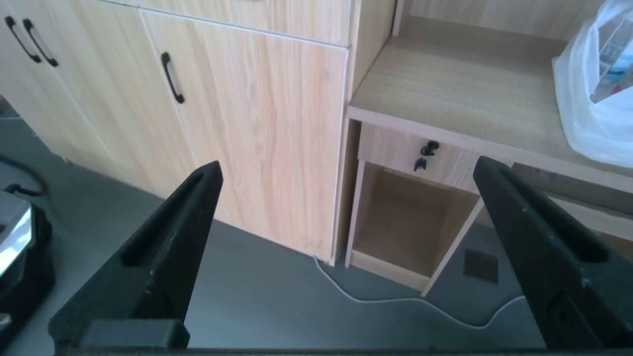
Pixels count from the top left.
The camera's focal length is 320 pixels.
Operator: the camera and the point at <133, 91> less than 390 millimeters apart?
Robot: No.
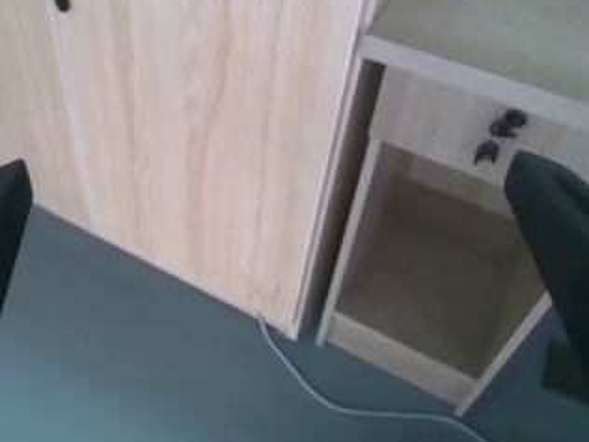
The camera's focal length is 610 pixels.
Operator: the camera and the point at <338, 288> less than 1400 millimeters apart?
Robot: Yes.
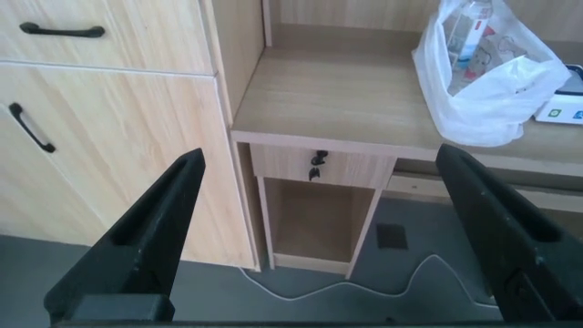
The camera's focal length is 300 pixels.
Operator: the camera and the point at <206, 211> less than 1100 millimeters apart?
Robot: Yes.
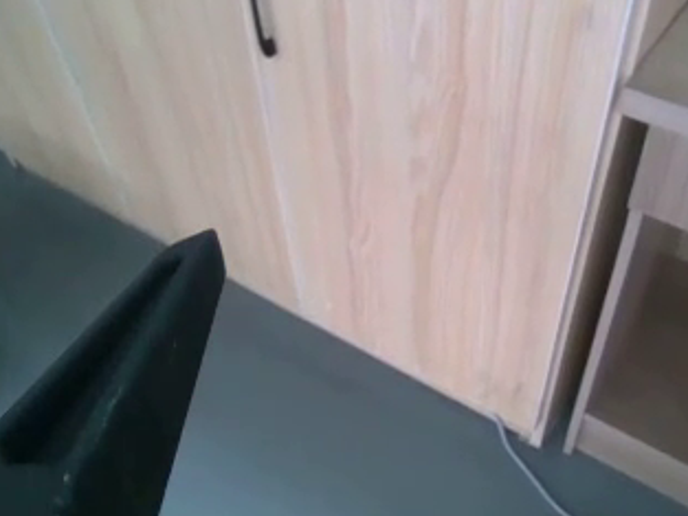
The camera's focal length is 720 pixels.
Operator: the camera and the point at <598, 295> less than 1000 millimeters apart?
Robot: Yes.
